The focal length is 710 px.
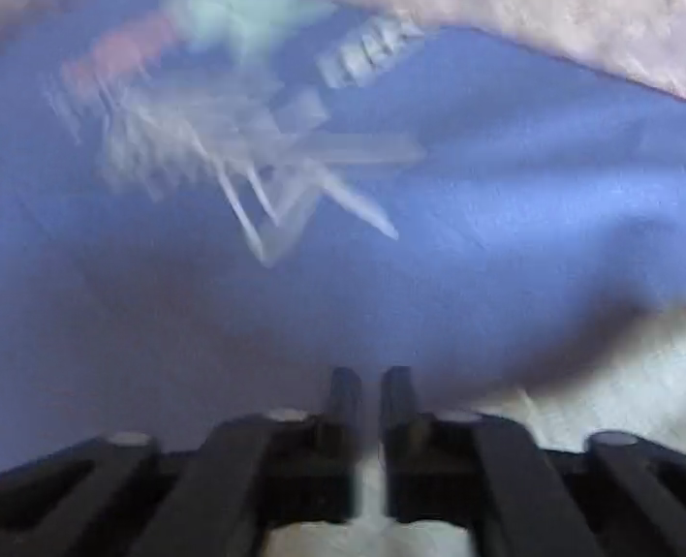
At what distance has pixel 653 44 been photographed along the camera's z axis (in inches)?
11.29

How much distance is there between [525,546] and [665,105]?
24.0cm

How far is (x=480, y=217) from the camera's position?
247mm

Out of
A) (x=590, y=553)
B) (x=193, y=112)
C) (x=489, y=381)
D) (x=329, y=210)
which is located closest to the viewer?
(x=590, y=553)

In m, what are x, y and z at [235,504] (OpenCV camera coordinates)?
(-0.011, 0.024, 0.074)

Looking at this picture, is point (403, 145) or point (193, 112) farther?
point (193, 112)

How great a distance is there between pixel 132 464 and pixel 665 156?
220mm

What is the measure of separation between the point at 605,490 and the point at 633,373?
0.089 m

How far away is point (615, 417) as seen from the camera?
0.155m

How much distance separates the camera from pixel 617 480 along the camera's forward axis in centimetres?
7.6

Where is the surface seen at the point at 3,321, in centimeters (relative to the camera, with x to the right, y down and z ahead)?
(-14.6, 2.1, 28.6)

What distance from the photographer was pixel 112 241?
11.86 inches

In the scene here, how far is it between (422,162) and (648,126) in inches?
3.51

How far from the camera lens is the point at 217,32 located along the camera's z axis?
1.380 feet

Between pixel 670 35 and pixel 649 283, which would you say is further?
pixel 670 35

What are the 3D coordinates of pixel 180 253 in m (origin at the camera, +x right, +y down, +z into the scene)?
(-0.065, -0.010, 0.284)

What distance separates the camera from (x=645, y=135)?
248 millimetres

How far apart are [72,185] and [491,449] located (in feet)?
1.012

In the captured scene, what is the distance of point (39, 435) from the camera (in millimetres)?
237

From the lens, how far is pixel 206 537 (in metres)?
0.067

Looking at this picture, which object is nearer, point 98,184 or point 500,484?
point 500,484

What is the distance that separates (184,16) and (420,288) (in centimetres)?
31.2

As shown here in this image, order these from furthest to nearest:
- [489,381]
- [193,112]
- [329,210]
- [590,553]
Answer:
[193,112] > [329,210] > [489,381] > [590,553]
